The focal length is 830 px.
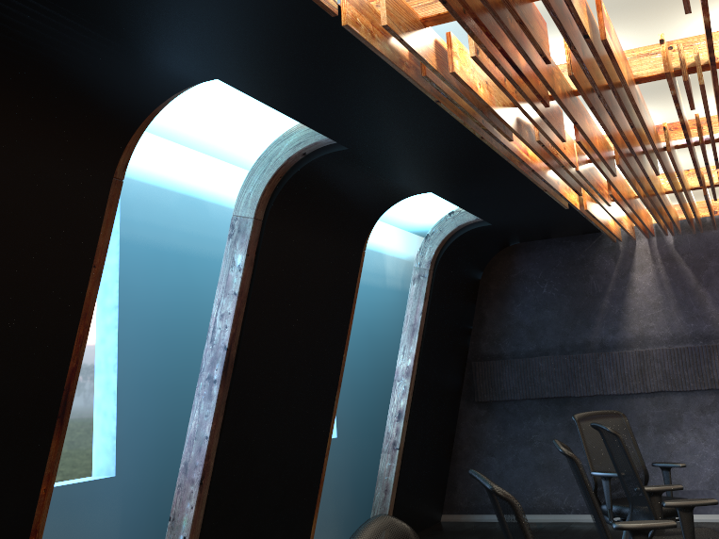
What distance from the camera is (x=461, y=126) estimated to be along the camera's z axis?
5007 millimetres

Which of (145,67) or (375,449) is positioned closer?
(145,67)

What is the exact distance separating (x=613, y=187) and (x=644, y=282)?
9.85ft

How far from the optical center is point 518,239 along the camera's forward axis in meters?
9.49

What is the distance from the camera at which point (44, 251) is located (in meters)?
3.92

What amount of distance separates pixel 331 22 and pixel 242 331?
2.63 meters

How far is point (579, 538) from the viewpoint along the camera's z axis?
827 cm

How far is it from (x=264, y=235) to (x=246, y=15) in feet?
7.80

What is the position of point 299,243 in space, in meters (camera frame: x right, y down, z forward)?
(-0.43, -0.19, 5.99)

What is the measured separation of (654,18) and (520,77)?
1343 millimetres

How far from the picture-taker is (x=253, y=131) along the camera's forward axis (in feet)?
21.5

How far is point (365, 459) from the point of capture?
30.6 feet

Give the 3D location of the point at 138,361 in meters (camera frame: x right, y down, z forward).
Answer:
(-1.59, 0.65, 6.11)

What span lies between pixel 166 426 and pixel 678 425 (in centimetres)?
541

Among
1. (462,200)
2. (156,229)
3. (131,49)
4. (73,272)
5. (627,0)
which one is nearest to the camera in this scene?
(131,49)

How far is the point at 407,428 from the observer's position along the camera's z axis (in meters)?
8.49

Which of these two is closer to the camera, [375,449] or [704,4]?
[704,4]

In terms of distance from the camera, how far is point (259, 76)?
4008 mm

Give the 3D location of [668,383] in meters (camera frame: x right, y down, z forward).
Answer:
(3.27, 1.20, 8.90)

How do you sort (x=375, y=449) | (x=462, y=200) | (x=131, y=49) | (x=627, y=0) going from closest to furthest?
(x=131, y=49) < (x=627, y=0) < (x=462, y=200) < (x=375, y=449)

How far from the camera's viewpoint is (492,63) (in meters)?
3.85

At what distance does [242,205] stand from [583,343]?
518 cm

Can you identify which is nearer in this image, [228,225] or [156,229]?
[156,229]
